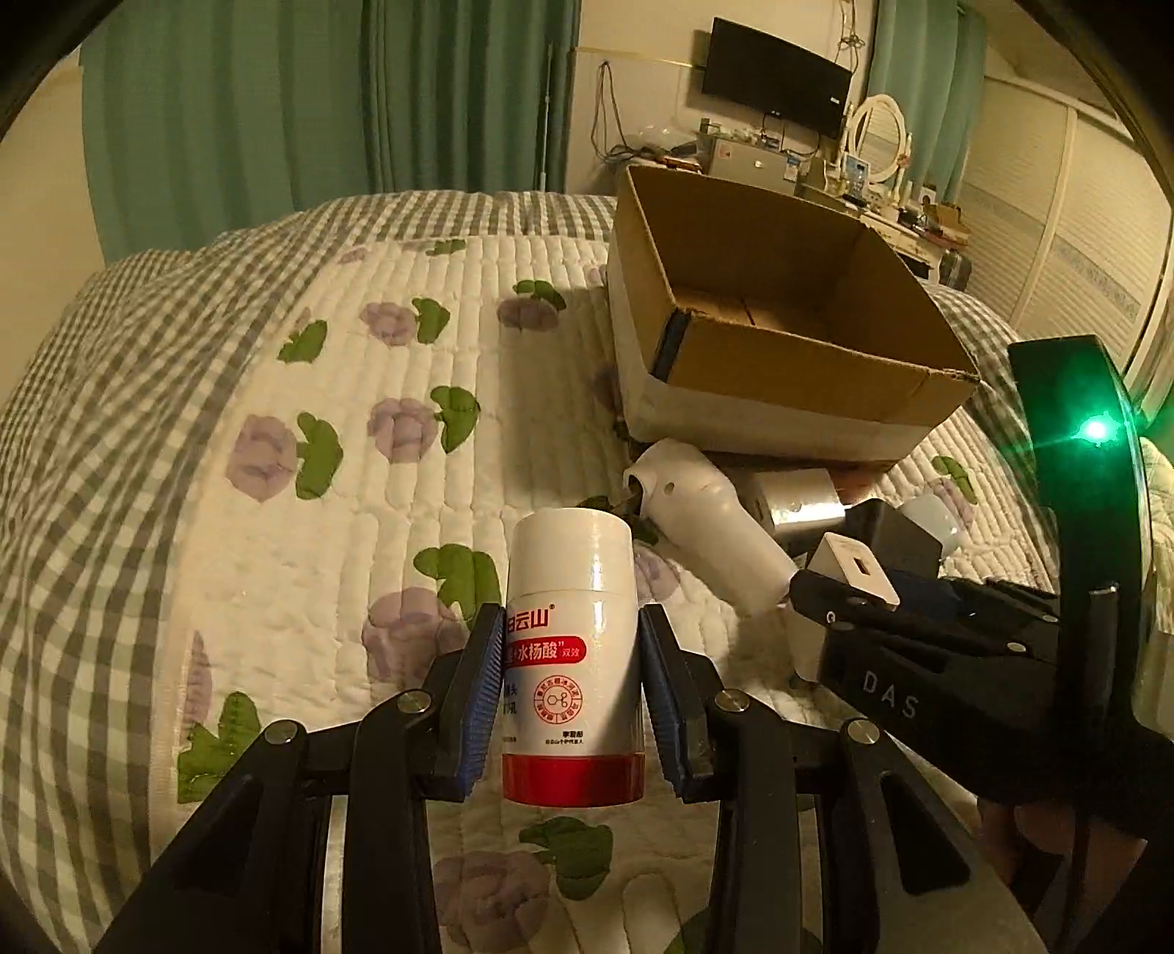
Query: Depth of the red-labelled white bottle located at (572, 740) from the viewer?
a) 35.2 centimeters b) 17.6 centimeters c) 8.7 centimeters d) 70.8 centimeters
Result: c
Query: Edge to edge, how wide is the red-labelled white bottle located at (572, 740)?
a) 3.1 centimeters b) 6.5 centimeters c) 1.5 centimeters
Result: a
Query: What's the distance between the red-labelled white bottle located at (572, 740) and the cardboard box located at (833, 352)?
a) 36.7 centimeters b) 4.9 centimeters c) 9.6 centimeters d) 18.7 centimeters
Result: d
